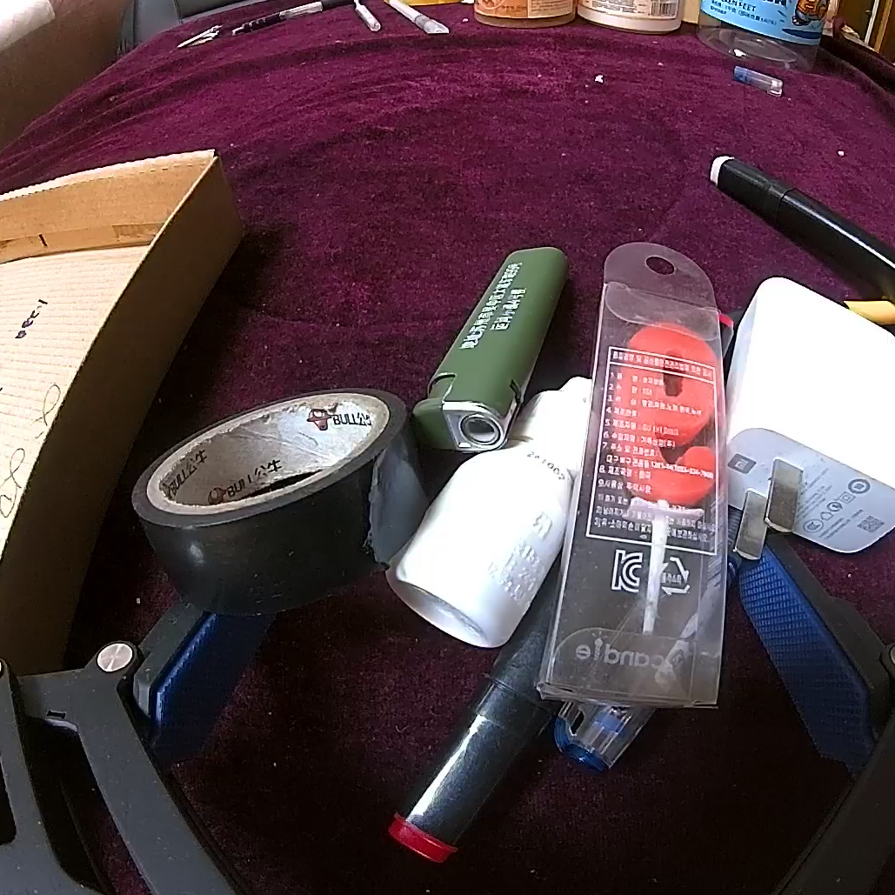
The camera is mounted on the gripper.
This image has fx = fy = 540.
Prompt: From the camera's point of view, is the green lighter or the white bottle @ (478, 557) farther away? Return JSON.
Response: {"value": "green lighter"}

Prompt: what is distance of the black tape roll to the camera
[inches] Round it. Return JSON.
Response: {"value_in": 3}

Prompt: need distance the black tape roll @ (290, 498) to the green lighter @ (478, 384)
[inches] Round it. Return JSON.
Response: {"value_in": 2}

